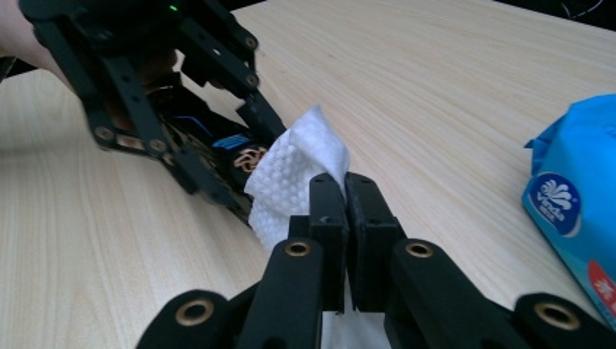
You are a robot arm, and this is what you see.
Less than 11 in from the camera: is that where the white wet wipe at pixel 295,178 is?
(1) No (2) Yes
2
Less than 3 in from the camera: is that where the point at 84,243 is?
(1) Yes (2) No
2
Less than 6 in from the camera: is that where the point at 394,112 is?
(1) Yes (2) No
2
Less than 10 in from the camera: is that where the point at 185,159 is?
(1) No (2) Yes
2
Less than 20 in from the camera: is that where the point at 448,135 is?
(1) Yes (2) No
1
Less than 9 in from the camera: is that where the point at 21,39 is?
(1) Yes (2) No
1
